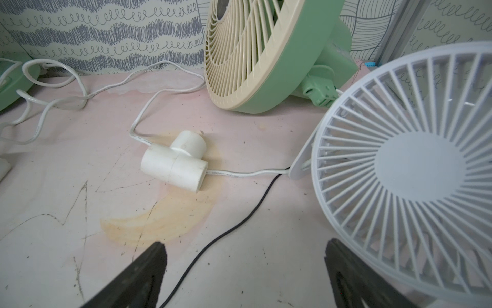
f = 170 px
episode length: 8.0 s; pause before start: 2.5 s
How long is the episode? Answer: 8.0 s
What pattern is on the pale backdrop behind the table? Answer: Rows of dark wavy or looping lines
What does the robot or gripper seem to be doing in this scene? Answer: Handling cables or plugs near fans
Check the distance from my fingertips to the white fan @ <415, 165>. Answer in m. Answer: 0.107 m
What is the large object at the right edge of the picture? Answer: It is a white fan with a round, slatted grille.
